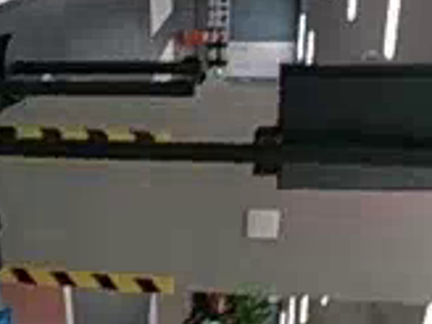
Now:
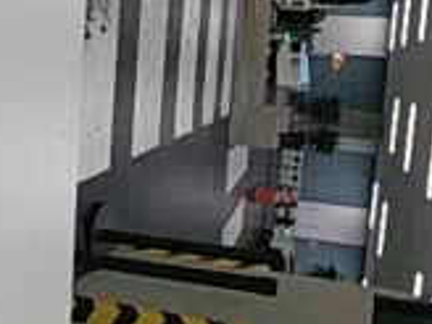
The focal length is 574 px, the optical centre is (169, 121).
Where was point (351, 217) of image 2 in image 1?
[280, 51]
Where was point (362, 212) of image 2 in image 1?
[290, 44]
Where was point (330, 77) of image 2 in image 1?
out of view
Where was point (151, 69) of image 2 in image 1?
out of view
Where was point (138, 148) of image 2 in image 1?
out of view
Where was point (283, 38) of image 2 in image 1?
out of view
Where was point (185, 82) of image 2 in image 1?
out of view
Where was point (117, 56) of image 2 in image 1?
out of view
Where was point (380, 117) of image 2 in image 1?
out of view
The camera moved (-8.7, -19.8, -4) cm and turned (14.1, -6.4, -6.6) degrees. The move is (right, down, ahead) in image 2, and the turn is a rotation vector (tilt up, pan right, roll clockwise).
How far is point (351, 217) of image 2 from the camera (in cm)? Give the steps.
Match in image 1: (280, 51)
Lens distortion: small
With the camera's turn undone = (280, 51) rotated by (-14.1, 6.4, 6.6) degrees = (348, 210)
Shift in y = 210 - 217 = -7 px, too small to triangulate
Depth ≈ 1114.9 cm
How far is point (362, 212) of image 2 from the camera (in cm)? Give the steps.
Match in image 1: (290, 44)
Lens distortion: small
With the camera's turn undone = (290, 44) rotated by (-14.1, 6.4, 6.6) degrees = (359, 204)
Shift in y = 204 - 212 = -8 px, too small to triangulate
Depth ≈ 1108.9 cm
